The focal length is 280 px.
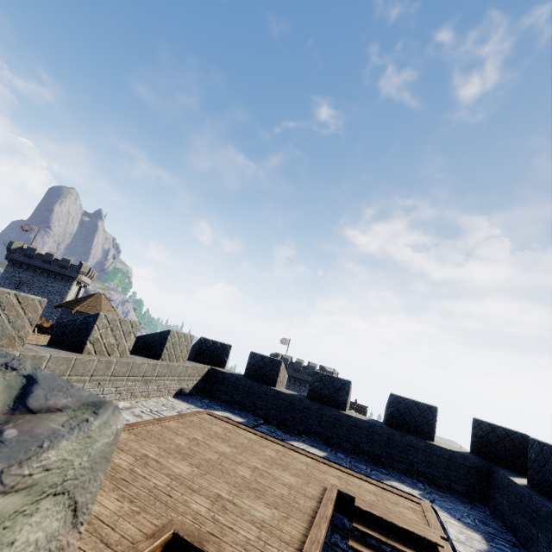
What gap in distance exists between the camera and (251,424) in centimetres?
832

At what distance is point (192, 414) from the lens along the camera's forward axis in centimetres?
758

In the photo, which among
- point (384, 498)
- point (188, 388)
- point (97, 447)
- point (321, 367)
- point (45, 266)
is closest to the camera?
point (97, 447)

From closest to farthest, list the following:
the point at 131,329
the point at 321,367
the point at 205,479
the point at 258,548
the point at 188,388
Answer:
the point at 258,548 → the point at 205,479 → the point at 131,329 → the point at 188,388 → the point at 321,367

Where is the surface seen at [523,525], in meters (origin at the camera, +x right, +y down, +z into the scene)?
(4.89, 4.93, 5.45)

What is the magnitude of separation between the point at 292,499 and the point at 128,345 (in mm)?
5328

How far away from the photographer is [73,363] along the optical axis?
5781mm

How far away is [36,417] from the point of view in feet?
2.15

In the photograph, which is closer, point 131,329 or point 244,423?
point 131,329

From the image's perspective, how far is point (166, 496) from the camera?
3.81 m

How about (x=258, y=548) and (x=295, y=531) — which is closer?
(x=258, y=548)

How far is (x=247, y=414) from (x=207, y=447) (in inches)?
148

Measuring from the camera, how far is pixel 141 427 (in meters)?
5.82

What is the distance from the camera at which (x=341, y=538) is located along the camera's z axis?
21.7 feet

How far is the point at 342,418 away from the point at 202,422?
4345 mm

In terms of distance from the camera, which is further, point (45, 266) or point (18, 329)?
point (45, 266)

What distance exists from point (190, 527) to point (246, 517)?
87 cm

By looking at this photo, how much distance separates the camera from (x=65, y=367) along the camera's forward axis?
5648mm

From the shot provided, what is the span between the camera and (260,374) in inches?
403

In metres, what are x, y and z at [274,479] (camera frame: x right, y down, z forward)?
(-0.02, 3.85, 5.21)

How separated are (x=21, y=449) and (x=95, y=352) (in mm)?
7142

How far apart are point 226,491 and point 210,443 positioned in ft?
5.95

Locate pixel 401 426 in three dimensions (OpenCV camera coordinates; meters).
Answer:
(3.82, 4.58, 8.41)
